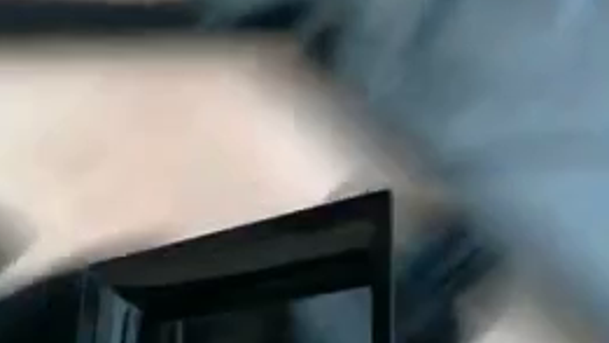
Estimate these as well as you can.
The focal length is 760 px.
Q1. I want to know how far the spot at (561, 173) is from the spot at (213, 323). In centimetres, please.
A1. 237.2 cm

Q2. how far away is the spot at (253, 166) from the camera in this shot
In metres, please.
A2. 0.430 m

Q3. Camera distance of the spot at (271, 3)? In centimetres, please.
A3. 59.9 cm

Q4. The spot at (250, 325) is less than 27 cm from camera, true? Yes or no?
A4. yes

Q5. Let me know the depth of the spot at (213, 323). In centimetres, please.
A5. 13.2 cm

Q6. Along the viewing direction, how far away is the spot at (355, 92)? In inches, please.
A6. 20.7 in

